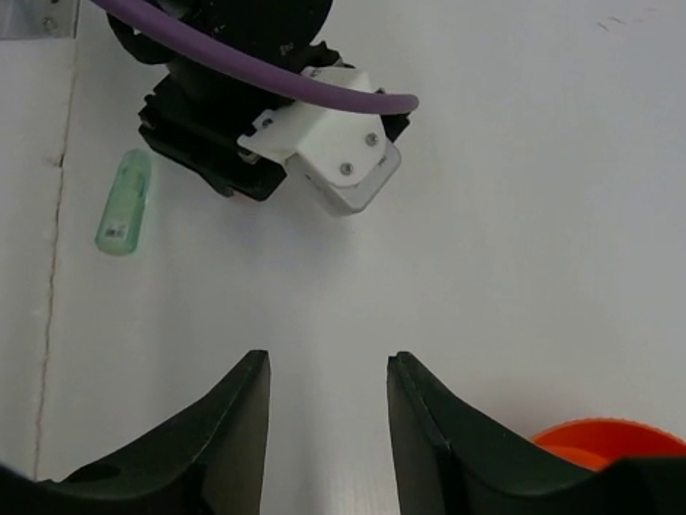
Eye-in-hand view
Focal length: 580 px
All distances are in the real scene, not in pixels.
* **est. distance the point at (438, 305) to the point at (155, 53):** 239 mm.
* **est. distance the point at (415, 181) to the point at (653, 48):** 274 mm.
* **est. distance the point at (489, 146) to the point at (412, 25):** 142 mm.
